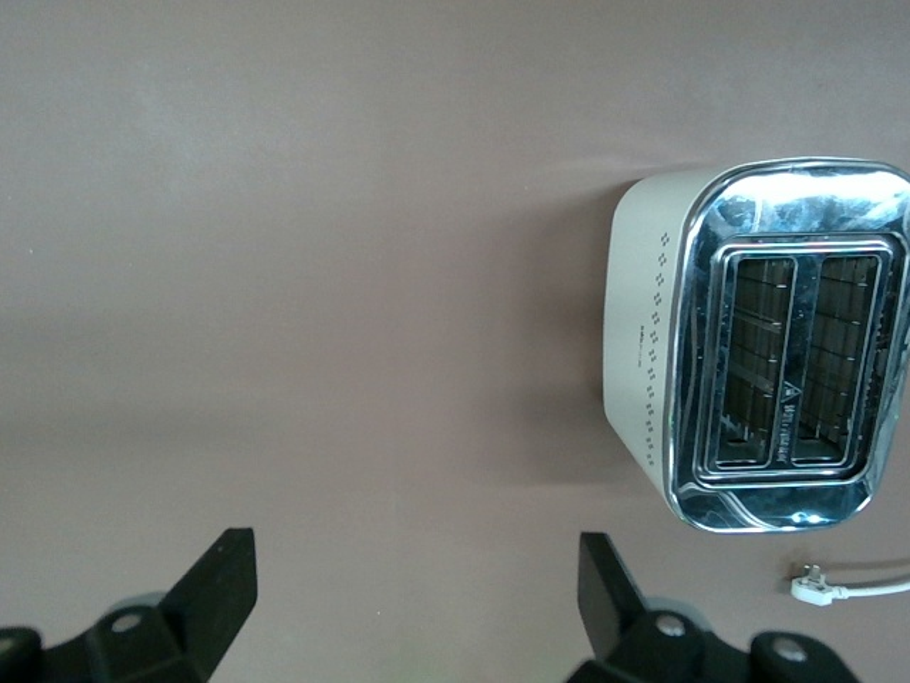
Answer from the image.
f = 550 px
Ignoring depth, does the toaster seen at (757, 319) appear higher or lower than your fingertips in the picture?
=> The toaster seen at (757, 319) is higher in the picture.
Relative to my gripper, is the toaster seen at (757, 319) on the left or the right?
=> The answer is right.
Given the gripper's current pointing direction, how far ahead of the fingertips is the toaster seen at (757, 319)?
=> Approx. 20.4 cm.
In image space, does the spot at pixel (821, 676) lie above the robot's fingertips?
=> No.
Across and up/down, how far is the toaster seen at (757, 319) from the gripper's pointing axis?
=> Move the gripper 21.1 cm to the right and 5.2 cm up.
